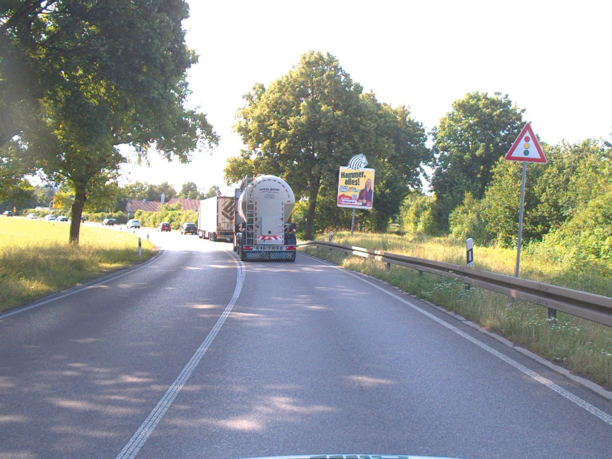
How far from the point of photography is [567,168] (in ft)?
110

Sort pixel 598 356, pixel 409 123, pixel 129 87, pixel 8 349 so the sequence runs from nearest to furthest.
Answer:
pixel 598 356 < pixel 8 349 < pixel 129 87 < pixel 409 123

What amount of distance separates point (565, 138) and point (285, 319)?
3029cm

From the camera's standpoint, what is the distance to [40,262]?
20103mm

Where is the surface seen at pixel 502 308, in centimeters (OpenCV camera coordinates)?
(322, 123, 1006)

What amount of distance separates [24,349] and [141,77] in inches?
336

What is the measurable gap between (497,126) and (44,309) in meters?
61.5

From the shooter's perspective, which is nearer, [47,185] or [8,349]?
[8,349]

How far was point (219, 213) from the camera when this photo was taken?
2194 inches

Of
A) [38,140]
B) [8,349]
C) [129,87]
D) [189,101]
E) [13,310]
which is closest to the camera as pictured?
[8,349]

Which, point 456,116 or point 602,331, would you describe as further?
point 456,116

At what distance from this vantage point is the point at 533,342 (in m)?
7.95

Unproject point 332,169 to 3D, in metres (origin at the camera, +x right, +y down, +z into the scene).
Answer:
(1.96, -4.14, 44.72)

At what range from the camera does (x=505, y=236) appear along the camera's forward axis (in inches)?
1403

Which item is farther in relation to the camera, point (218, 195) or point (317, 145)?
point (218, 195)

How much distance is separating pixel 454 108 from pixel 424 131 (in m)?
6.85

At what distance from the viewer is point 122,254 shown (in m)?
31.3

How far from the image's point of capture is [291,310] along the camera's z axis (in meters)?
11.6

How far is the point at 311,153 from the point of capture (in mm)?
46208

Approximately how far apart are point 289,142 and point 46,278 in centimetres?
2972

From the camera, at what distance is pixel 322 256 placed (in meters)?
31.1

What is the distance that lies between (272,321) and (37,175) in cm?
2577

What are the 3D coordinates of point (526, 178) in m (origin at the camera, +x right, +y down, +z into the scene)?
(12.47, -2.76, 34.50)
